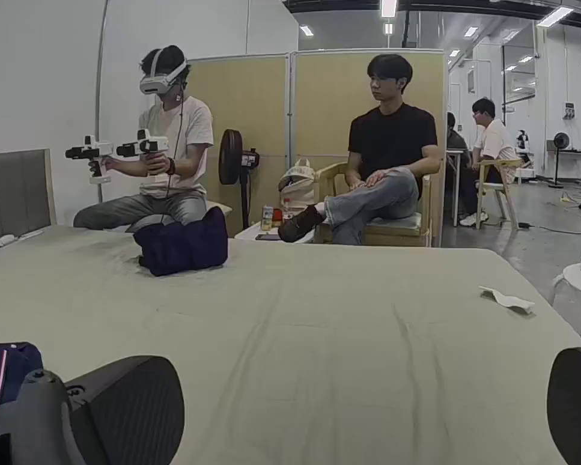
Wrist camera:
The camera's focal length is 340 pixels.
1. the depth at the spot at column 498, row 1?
481cm
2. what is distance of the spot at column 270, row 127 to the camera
215cm
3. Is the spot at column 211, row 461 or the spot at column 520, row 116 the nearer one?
the spot at column 211, row 461
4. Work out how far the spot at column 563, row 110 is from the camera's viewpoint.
547cm
